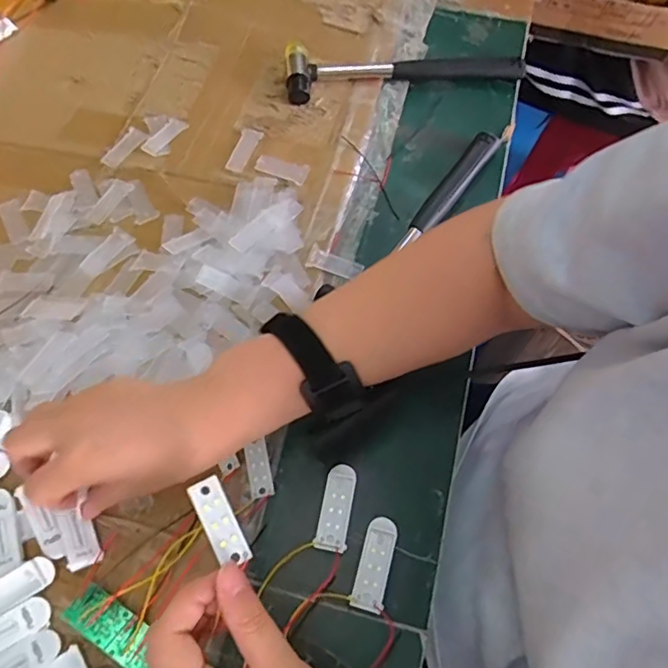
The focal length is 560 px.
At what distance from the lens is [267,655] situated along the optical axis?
0.261 meters

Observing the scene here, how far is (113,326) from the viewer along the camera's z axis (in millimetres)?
439

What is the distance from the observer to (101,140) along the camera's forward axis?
1.794 feet

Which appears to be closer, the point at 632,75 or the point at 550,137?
the point at 632,75

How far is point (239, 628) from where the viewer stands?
0.870 ft

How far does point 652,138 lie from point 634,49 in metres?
0.547

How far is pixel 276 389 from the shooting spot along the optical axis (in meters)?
0.339

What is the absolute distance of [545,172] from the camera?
112.7 centimetres

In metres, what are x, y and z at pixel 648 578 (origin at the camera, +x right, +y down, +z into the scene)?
(0.120, 0.094, 0.215)

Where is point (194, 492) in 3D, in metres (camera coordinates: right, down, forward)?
(-0.072, 0.082, 0.291)

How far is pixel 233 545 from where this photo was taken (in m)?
0.289

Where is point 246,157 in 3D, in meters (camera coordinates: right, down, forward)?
(-0.082, -0.164, 0.523)

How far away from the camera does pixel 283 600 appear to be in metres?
0.371

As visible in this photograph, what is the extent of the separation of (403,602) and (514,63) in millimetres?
502

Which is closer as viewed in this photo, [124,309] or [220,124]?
[124,309]

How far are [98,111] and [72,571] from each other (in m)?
0.433

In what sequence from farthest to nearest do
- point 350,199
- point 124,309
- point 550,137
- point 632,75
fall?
point 550,137 → point 632,75 → point 350,199 → point 124,309

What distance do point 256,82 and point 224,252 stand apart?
0.214m

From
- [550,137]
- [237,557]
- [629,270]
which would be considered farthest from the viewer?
[550,137]

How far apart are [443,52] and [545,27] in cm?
22.1

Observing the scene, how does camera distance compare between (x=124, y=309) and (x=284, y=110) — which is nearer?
(x=124, y=309)

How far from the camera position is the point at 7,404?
0.409 metres

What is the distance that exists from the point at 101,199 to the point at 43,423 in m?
0.248
